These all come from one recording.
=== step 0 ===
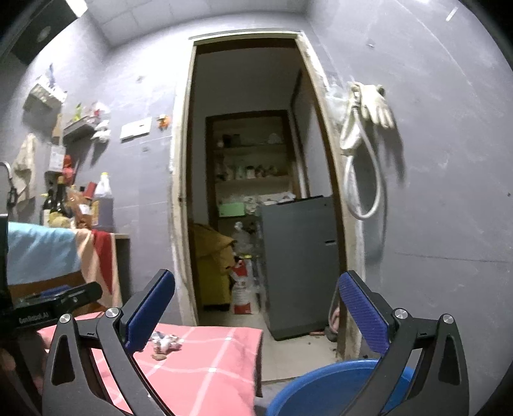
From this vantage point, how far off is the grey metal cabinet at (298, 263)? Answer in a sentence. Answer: The camera is 1.07 metres from the grey metal cabinet at (298, 263).
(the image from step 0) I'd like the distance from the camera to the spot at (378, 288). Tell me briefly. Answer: 0.69 metres, roughly.
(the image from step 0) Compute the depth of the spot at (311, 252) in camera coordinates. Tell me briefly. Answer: Estimated at 1.09 metres.
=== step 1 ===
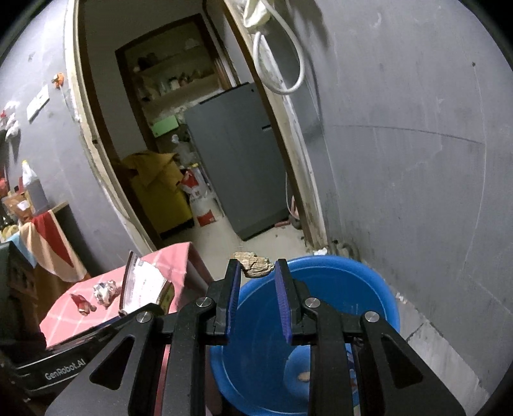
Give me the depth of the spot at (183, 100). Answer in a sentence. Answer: The depth is 1.60 metres.
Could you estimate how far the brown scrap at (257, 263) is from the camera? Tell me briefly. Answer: 0.12 metres.
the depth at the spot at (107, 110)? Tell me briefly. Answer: Estimated at 1.32 metres.
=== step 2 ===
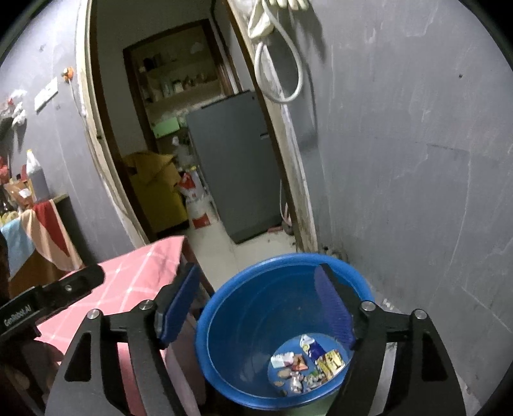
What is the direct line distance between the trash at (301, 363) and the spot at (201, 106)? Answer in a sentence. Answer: It's about 2.05 metres.
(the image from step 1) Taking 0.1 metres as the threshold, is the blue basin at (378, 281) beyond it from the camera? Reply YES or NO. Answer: YES
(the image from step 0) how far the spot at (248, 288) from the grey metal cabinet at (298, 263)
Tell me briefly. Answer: Close to 0.68 metres.
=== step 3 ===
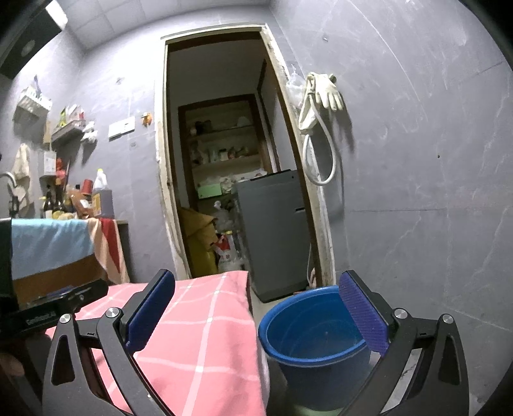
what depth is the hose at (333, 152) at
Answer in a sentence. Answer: Its depth is about 0.83 metres.
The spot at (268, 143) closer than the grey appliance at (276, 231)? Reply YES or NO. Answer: NO
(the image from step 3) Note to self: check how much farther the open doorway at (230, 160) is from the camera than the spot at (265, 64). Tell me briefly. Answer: by 0.60 metres
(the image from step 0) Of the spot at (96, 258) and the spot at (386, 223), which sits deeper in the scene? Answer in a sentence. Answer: The farther one is the spot at (386, 223).
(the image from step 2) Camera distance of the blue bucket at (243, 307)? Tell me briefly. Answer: Approximately 0.35 metres.
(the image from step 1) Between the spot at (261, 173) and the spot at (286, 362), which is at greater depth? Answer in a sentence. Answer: The spot at (261, 173) is further.
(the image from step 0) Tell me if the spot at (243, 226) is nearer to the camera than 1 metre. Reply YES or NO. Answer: NO
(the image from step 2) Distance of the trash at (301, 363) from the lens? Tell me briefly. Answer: Around 0.35 metres.
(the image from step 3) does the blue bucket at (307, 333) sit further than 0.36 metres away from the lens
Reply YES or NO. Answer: YES
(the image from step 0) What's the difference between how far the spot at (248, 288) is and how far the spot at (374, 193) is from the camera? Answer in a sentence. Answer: The spot at (248, 288) is farther by 0.82 metres.
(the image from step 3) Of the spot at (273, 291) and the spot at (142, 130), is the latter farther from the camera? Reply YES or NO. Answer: NO
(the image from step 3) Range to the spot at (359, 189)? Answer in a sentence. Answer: It's about 0.76 metres away.
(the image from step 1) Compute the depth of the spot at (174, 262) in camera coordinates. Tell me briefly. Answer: 0.33 metres, roughly.
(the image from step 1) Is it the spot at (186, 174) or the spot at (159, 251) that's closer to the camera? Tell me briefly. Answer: the spot at (159, 251)
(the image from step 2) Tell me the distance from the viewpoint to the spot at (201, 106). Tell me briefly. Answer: 1.71 metres from the camera.
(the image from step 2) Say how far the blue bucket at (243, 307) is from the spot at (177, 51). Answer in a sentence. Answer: I'd say 2.24 metres.
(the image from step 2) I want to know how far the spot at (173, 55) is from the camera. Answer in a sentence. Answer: The depth is 1.43 metres.
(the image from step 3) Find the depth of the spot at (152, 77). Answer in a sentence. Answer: I'd estimate 0.85 metres.
